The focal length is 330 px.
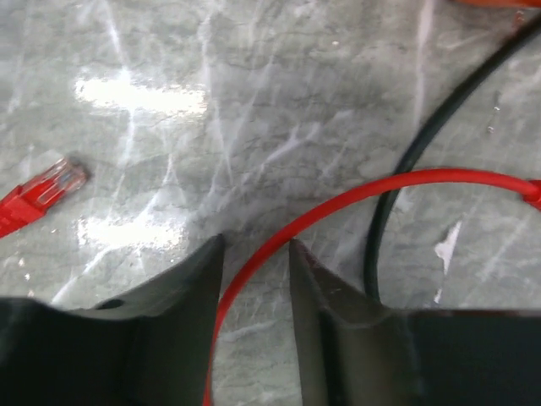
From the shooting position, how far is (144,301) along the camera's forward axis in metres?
0.077

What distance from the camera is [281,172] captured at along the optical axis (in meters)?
0.147

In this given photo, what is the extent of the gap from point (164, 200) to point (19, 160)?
6.1 cm

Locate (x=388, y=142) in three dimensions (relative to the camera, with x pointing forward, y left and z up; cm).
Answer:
(14.7, -5.3, 2.8)

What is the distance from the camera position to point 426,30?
0.445ft

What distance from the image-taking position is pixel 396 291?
16.8 centimetres

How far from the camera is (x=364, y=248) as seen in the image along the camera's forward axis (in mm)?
160

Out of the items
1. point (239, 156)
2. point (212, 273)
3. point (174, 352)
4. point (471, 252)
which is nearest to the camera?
point (174, 352)

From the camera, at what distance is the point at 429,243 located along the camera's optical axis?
16.2 cm

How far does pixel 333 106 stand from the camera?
14.1cm

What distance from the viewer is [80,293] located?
0.154 meters

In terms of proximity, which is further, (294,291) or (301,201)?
(301,201)

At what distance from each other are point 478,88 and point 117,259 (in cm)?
17.9

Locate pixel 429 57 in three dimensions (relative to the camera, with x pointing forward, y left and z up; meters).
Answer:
(0.139, -0.068, 0.062)

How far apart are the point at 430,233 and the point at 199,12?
0.467 feet

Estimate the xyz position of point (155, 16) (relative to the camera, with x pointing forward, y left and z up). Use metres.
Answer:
(0.127, 0.044, 0.073)

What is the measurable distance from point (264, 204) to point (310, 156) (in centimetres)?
3.0

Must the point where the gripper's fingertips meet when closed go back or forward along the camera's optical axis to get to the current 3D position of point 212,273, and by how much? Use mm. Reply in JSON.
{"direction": "back", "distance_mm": 27}

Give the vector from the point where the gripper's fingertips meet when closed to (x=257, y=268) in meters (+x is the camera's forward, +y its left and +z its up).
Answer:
(0.009, 0.000, -0.013)

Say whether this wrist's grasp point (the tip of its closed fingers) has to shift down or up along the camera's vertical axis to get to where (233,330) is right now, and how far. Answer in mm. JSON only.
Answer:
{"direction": "down", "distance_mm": 45}

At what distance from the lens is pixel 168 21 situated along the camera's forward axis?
0.127 meters

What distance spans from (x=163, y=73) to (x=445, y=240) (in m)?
0.150

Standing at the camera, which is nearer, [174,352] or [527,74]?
[174,352]

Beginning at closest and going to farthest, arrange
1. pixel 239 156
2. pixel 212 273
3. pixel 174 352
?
pixel 174 352 < pixel 212 273 < pixel 239 156

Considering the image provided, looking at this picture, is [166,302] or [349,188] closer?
[166,302]

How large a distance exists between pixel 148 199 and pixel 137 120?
34 mm

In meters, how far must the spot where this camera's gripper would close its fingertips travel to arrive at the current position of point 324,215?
0.034
